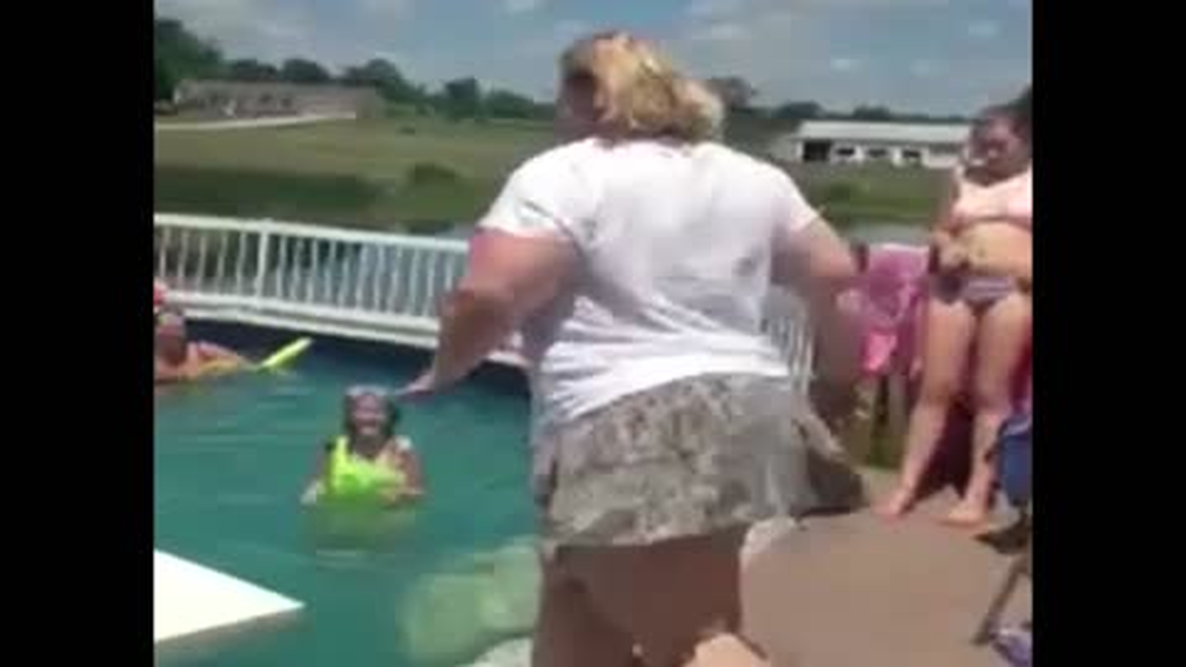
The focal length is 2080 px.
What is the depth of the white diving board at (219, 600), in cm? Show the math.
Edge pixels: (152, 606), (304, 606)
Real span ≈ 27.6 cm
Span in the image = 304 − 152 = 152 px
Depth = focal length × real span / span in the image = 2080 × 27.6 / 152 = 377.7 cm
